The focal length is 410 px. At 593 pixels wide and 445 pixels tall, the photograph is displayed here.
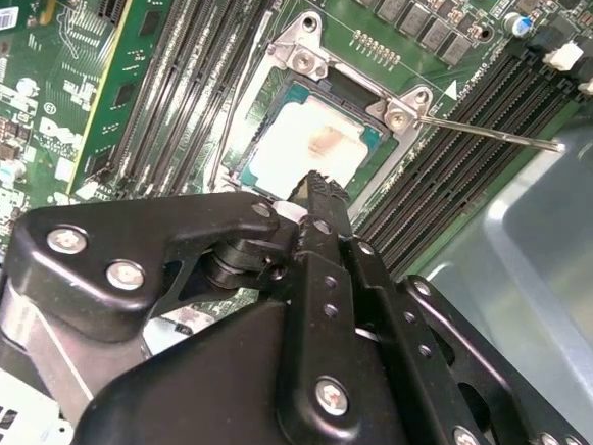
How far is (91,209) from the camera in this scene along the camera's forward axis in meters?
0.078

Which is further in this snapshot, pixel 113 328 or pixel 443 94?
pixel 443 94

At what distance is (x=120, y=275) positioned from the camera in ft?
0.223

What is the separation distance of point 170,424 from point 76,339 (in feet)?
0.078

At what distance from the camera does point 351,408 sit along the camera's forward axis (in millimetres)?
62

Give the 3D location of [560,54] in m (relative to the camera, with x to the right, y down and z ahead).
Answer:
(0.096, -0.061, 0.147)

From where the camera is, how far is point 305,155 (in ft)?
0.592

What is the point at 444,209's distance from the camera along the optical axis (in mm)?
204

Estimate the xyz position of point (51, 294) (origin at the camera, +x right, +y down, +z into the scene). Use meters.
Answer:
(-0.039, 0.012, 0.064)

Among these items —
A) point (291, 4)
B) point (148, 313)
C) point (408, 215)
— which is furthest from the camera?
point (408, 215)

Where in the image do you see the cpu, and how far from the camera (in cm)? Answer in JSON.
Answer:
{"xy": [307, 145], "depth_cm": 17.8}

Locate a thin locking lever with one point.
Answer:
(496, 134)

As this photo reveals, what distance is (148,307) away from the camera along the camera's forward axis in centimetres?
6.8

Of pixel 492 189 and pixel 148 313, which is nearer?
pixel 148 313

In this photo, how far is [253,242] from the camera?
0.347ft

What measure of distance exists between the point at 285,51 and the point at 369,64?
3.5cm

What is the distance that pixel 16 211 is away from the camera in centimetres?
20.6

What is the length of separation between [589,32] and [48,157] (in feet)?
0.786

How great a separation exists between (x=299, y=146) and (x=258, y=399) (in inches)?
5.14
